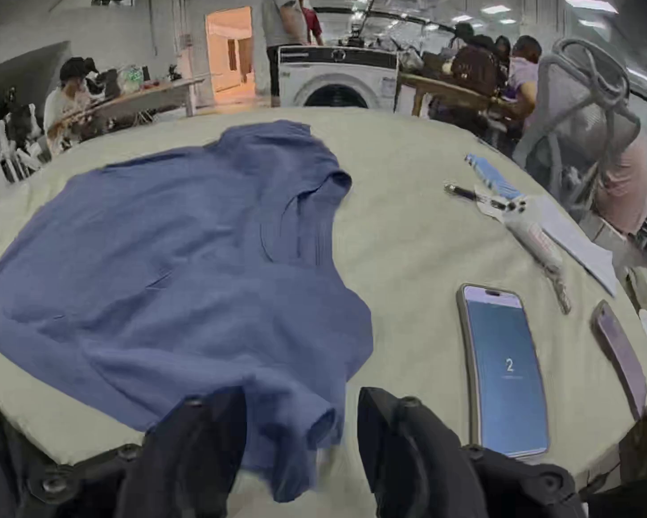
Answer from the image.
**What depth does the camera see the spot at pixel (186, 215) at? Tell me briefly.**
Somewhere near 26.5 cm.

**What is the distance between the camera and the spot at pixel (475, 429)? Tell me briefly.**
Looks like 12.3 cm.

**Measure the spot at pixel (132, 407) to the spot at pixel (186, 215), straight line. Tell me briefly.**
Roughly 21.6 cm.

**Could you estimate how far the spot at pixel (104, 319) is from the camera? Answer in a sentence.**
The spot at pixel (104, 319) sits about 15.5 cm away.

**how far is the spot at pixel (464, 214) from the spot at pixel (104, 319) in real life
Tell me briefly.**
42.6 cm or so.

